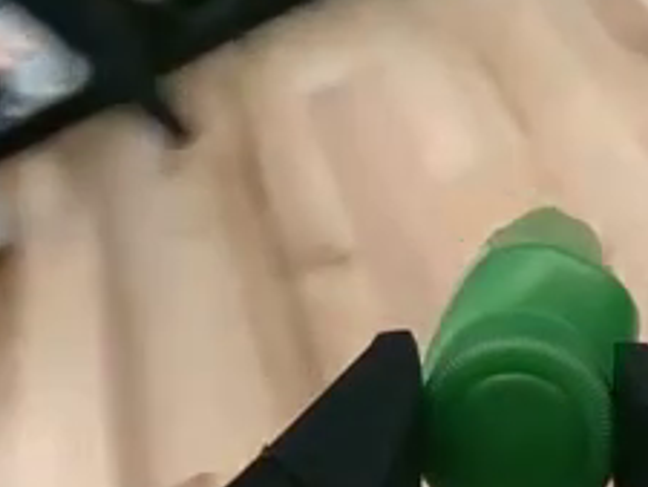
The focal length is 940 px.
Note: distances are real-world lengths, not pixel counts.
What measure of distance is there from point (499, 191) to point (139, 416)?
0.613 ft

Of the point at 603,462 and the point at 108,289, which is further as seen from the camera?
the point at 108,289

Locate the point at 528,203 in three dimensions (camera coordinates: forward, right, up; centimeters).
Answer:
(40.0, 8.9, 1.8)

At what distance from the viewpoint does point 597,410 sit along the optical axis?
0.323 ft

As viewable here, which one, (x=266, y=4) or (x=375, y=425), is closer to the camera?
(x=375, y=425)

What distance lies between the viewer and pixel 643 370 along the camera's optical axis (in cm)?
9.3

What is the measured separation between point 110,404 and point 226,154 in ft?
0.487

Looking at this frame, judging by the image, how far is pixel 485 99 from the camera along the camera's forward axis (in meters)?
0.451

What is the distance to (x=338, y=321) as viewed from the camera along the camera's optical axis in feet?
1.332

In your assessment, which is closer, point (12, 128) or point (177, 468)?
point (177, 468)

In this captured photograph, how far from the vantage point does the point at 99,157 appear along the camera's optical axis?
1.819ft

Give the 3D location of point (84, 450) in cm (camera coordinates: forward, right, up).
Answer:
(42.2, -10.3, -9.0)

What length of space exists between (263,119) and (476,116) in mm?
126

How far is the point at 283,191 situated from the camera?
1.548ft

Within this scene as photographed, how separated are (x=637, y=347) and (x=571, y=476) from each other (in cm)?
1.6

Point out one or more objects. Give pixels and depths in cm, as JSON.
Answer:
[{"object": "bottle", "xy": [522, 381], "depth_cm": 9.8}]

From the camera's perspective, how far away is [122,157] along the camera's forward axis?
0.545m

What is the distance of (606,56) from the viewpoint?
1.426 feet
